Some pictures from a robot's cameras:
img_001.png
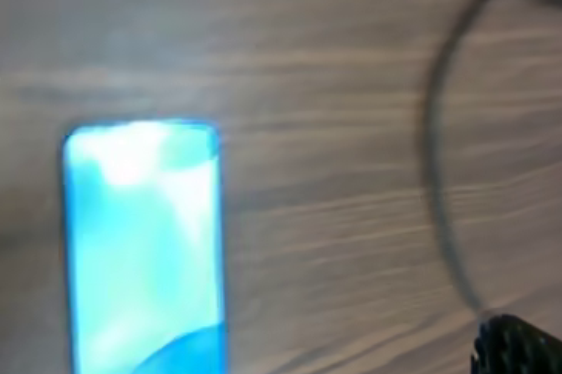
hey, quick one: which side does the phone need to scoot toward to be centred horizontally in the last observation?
right
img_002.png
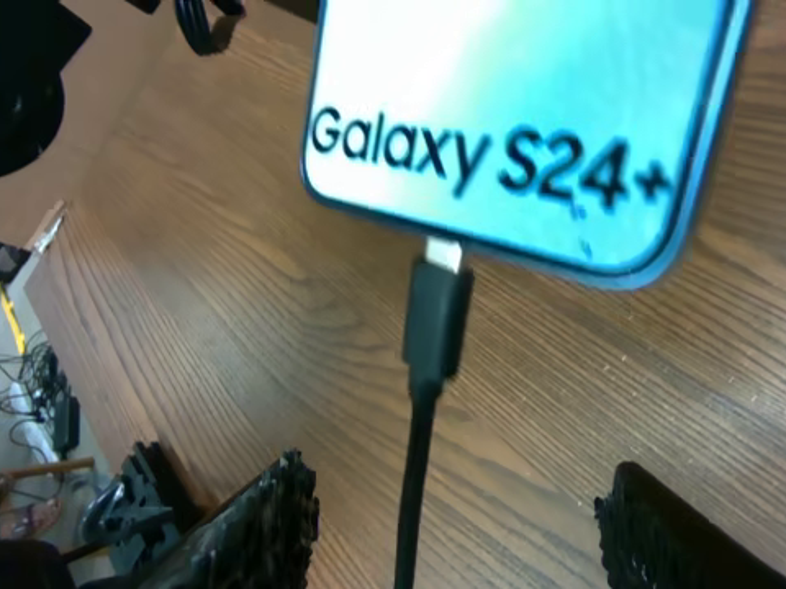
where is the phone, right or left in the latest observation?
right
